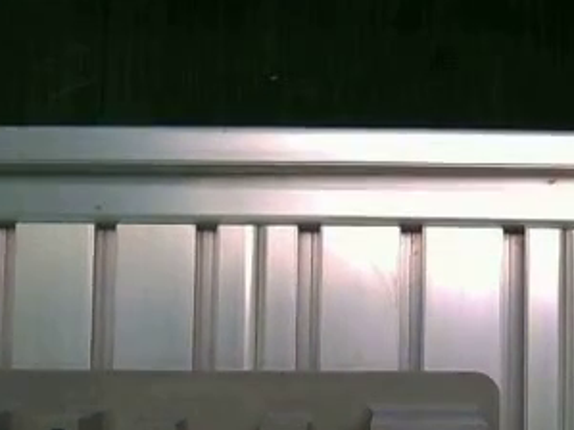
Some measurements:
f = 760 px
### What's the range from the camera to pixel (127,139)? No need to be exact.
The depth is 309mm.

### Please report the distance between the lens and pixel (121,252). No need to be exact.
About 305mm from the camera.

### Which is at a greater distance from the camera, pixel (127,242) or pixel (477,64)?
Farther: pixel (477,64)

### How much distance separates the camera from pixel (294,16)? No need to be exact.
Around 1122mm.

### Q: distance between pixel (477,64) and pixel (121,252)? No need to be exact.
It's about 872mm.

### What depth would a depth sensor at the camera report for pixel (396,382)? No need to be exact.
It's about 277mm away.

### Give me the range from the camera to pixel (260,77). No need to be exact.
I'd say 1115mm.

